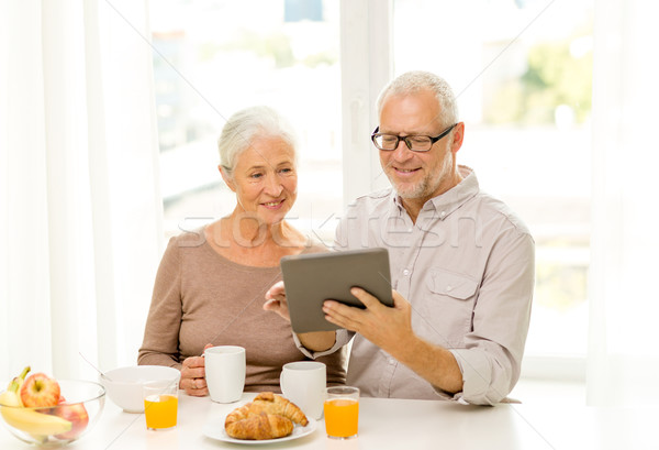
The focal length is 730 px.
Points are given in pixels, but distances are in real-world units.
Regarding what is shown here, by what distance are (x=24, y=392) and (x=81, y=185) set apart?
151 cm

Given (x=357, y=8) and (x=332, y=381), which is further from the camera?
(x=357, y=8)

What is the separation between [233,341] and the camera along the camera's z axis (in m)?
1.91

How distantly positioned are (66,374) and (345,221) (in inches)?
53.0

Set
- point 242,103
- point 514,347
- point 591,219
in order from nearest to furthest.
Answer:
point 514,347 < point 591,219 < point 242,103

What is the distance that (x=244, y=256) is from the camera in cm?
203

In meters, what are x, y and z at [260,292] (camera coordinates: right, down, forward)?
(-0.18, 0.18, 1.95)

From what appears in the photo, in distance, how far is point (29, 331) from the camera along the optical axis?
8.72 ft

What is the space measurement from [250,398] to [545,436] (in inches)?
25.0

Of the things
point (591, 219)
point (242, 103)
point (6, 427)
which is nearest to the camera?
point (6, 427)

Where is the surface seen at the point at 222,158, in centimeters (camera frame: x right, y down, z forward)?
(-30, -19, 204)

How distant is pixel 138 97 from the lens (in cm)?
268

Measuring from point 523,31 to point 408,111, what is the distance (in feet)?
2.93

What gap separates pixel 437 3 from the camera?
2555mm

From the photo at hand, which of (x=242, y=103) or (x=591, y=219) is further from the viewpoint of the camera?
(x=242, y=103)

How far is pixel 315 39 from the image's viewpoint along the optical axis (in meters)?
2.72

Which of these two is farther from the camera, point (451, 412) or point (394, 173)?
point (394, 173)

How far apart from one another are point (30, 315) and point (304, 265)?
167 centimetres

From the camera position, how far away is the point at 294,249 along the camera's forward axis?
2.03 metres

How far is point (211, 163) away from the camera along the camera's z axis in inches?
111

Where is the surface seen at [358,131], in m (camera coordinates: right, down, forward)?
(0.11, -0.34, 2.64)

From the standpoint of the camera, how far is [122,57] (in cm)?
267

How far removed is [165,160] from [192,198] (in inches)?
7.1
